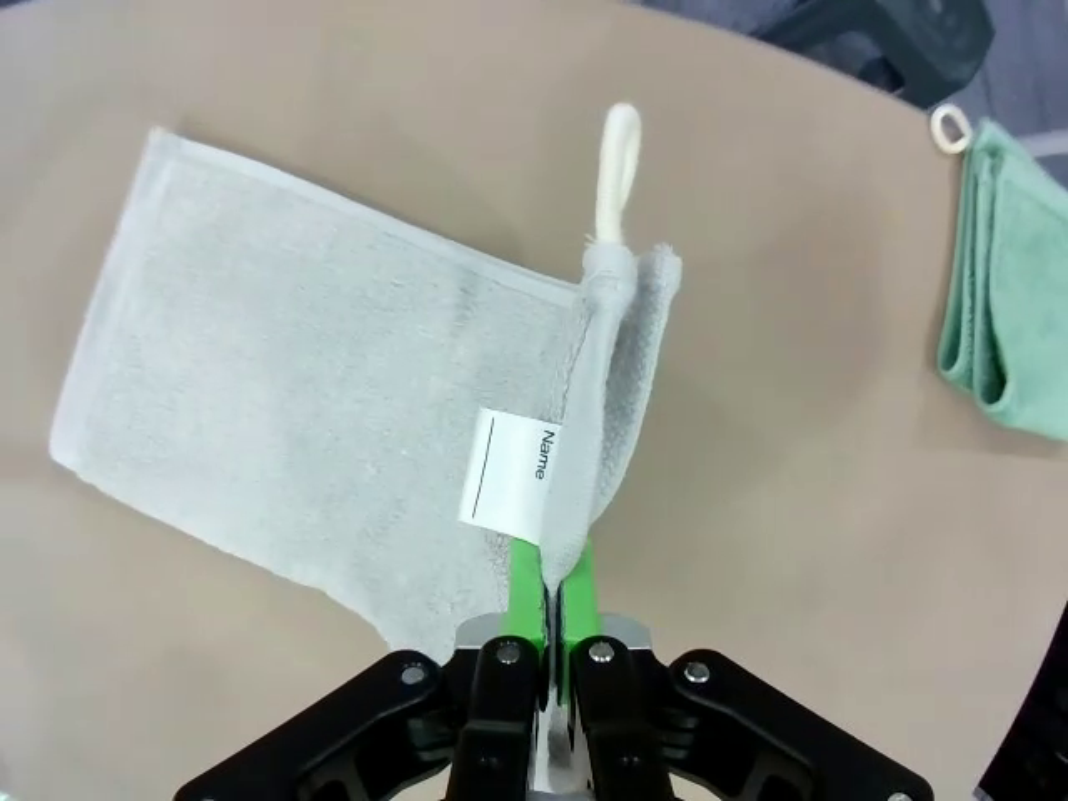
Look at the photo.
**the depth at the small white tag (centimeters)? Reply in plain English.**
Its depth is about 14.0 centimeters.

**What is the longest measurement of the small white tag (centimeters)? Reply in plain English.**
Around 2.8 centimeters long.

